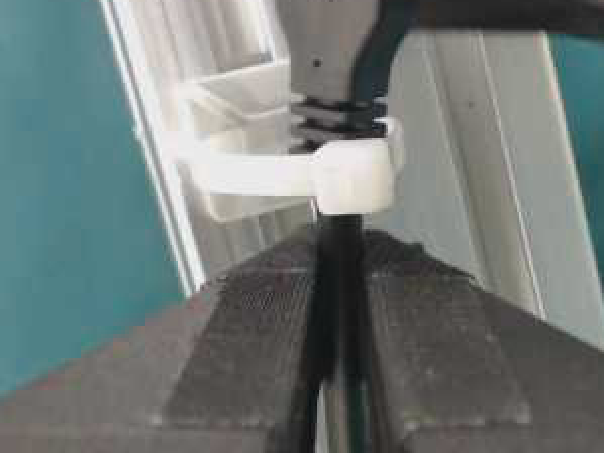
Range to point <192, 55>? No need to be exact.

~18 centimetres

i need the depth for point <530, 136>
No need to be exact.

~19 centimetres

Can you estimate how far point <192, 55> is from point <530, 136>? No need to be exact.

~5 centimetres

Quick check: how far is point <59, 259> from point <237, 340>? No need to be exact.

~10 centimetres

